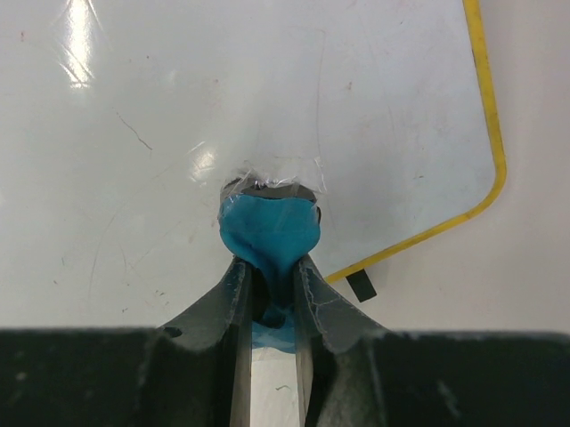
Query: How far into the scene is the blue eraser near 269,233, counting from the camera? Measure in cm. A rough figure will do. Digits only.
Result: 12
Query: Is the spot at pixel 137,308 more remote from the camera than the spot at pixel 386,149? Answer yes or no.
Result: yes
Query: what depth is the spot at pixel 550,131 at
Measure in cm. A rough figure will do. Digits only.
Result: 28
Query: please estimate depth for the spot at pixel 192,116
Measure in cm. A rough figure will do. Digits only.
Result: 17
